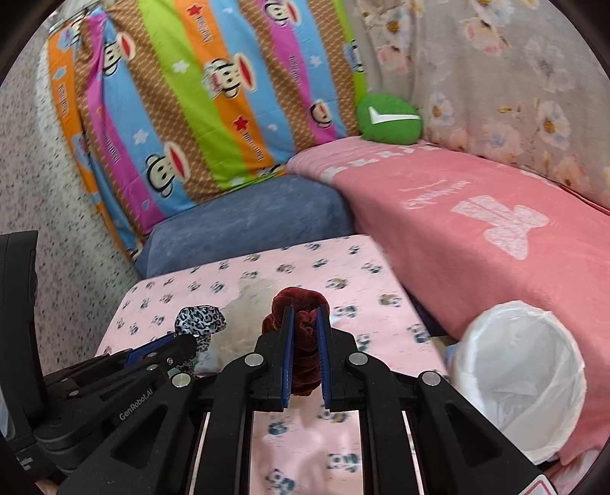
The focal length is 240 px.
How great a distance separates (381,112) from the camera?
101.9cm

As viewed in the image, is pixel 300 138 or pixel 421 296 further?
pixel 300 138

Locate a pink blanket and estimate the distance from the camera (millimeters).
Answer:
(476, 213), 439 millimeters

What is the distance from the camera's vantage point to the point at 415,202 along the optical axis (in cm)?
52.4

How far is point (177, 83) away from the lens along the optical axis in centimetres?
61.6

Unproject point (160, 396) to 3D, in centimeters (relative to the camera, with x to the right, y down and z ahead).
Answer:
(-4.7, 4.5, 5.6)

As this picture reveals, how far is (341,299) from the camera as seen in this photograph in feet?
1.282

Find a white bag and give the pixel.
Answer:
(518,373)

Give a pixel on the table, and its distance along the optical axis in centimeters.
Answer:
(343,266), 45.7 centimeters

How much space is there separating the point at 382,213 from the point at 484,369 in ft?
1.515

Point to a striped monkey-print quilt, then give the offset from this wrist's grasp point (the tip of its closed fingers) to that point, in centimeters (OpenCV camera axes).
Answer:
(198, 95), offset (-41.7, -66.0, 55.8)

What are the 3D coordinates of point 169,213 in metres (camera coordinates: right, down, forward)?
(-0.589, -0.186, 0.885)

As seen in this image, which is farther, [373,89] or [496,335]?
[373,89]

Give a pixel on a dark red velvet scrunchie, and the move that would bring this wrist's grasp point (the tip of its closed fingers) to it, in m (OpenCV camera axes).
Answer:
(300, 304), offset (-0.004, -0.007, 0.014)

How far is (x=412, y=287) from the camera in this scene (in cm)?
57.9

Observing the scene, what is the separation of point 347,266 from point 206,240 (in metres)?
0.445

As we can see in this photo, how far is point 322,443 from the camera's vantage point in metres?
0.208

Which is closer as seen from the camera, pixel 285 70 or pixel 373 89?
pixel 285 70

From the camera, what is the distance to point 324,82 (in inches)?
35.72

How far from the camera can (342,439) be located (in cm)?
20.8

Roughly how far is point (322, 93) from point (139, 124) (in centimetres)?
82.9

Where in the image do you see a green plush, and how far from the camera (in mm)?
(388, 118), 1012 mm

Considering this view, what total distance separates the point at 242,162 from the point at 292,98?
37.0cm
